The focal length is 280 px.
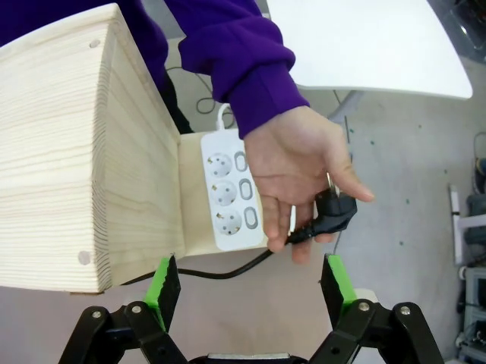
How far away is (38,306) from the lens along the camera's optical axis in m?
0.42

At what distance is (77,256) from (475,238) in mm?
2020

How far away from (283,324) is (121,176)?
1.303 ft

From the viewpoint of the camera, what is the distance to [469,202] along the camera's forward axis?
56.46 inches

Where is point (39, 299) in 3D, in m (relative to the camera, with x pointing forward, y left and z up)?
(0.427, 0.425, -0.232)

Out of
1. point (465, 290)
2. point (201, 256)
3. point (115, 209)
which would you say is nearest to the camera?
point (115, 209)

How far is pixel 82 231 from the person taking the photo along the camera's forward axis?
13.3 cm

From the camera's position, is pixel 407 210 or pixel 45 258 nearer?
pixel 45 258

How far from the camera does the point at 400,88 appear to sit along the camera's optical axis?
0.56m

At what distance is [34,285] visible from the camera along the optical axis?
12.6 cm

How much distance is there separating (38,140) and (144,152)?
114mm

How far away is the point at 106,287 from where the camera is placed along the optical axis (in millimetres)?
138

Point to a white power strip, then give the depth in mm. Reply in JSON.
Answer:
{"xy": [230, 190], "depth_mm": 394}

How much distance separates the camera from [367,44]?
1.890 ft

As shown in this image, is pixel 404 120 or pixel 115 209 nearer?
pixel 115 209

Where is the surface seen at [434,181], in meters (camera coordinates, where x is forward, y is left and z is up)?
(1.453, -1.214, 0.041)

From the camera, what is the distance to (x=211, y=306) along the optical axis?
1.472 feet

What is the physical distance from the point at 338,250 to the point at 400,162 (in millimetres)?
658
